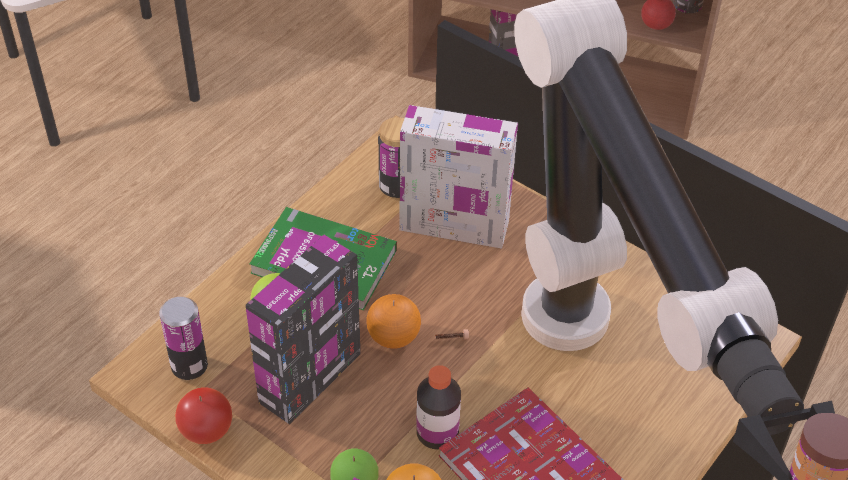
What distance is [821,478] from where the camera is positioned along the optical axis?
4.631 ft

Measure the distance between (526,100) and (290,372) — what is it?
0.72 m

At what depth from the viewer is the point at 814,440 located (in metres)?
1.41

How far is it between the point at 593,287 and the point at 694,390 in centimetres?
20.9

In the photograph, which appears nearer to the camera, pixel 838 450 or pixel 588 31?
pixel 838 450

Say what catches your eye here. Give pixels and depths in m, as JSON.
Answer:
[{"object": "bottle", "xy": [438, 408], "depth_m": 1.782}, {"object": "can", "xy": [183, 338], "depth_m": 1.848}]

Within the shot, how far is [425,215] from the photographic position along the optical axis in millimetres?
2083

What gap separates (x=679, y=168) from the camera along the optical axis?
6.996 ft

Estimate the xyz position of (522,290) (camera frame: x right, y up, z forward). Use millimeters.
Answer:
(151, -77, 2045)

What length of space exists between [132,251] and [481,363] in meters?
1.46

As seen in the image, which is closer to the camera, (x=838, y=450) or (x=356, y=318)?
(x=838, y=450)

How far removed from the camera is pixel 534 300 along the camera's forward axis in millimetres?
1988

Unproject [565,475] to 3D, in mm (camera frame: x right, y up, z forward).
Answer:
(191, -319, 1805)

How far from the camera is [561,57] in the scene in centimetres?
164.8

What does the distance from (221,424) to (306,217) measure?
41.9 cm

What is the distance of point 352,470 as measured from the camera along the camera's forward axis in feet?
5.78

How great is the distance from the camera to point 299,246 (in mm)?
2068

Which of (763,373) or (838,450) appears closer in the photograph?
(838,450)
